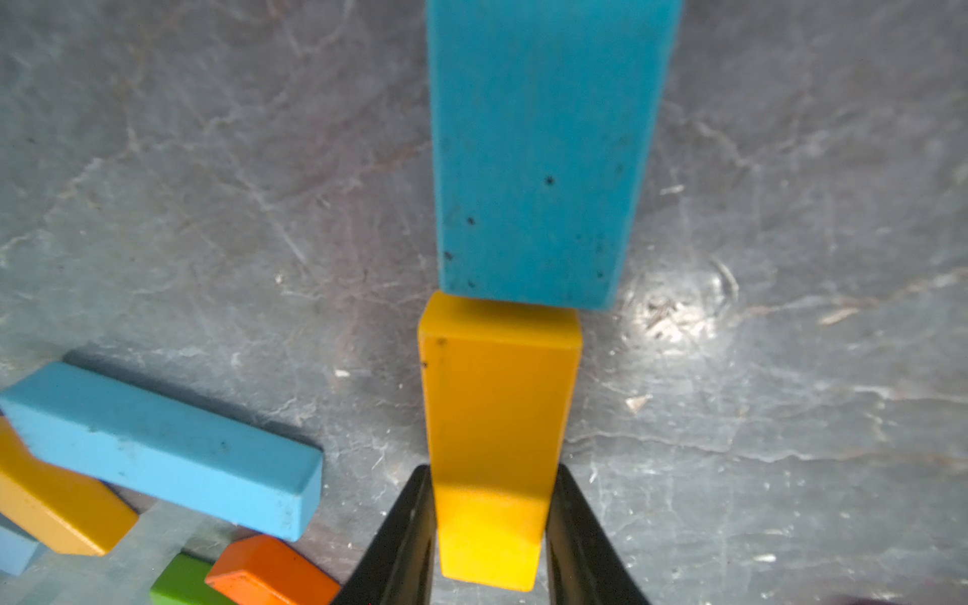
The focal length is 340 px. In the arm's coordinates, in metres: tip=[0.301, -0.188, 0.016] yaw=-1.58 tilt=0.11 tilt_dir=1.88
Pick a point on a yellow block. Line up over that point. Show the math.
Yellow block: pixel (485, 448)
Going straight down, the gripper lands at: (488, 484)
Offset right in the picture: about 0.001 m
Offset up in the picture: about 0.026 m
Picture right, in the arm's axes = (cos(yaw), sin(yaw)) = (cos(-1.58), sin(-1.58)) = (-0.009, -1.000)
Picture up, in the arm's axes = (-sin(yaw), cos(yaw)) = (1.000, -0.009)
Move = offset right * picture right + offset up * picture up = 0.001 * (-0.009, -1.000) + 0.026 * (1.000, -0.009) = (0.026, -0.001) m
New position = tip + move = (0.301, -0.188) + (0.026, -0.001) = (0.327, -0.189) m
Length of the move = sqrt(0.026^2 + (-0.001)^2) = 0.026 m
Already lined up (within 0.02 m)? 0.026 >= 0.02, so no
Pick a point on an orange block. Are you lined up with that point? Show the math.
Orange block: pixel (260, 572)
Going straight down, the gripper lands at: (488, 484)
Offset right in the picture: about -0.090 m
Offset up in the picture: about -0.064 m
Picture right, in the arm's axes = (cos(yaw), sin(yaw)) = (cos(-1.58), sin(-1.58)) = (-0.009, -1.000)
Picture up, in the arm's axes = (-sin(yaw), cos(yaw)) = (1.000, -0.009)
Move = offset right * picture right + offset up * picture up = -0.090 * (-0.009, -1.000) + (-0.064) * (1.000, -0.009) = (-0.063, 0.091) m
New position = tip + move = (0.301, -0.188) + (-0.063, 0.091) = (0.238, -0.097) m
Length of the move = sqrt((-0.063)^2 + 0.091^2) = 0.111 m
Lined up (within 0.02 m)? 0.111 >= 0.02, so no
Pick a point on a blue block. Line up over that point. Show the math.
Blue block: pixel (99, 427)
Going straight down, the gripper lands at: (488, 484)
Offset right in the picture: about -0.109 m
Offset up in the picture: about 0.015 m
Picture right, in the arm's axes = (cos(yaw), sin(yaw)) = (cos(-1.58), sin(-1.58)) = (-0.009, -1.000)
Picture up, in the arm's axes = (-sin(yaw), cos(yaw)) = (1.000, -0.009)
Move = offset right * picture right + offset up * picture up = -0.109 * (-0.009, -1.000) + 0.015 * (1.000, -0.009) = (0.016, 0.109) m
New position = tip + move = (0.301, -0.188) + (0.016, 0.109) = (0.317, -0.079) m
Length of the move = sqrt(0.016^2 + 0.109^2) = 0.110 m
Already lined up (within 0.02 m)? 0.110 >= 0.02, so no
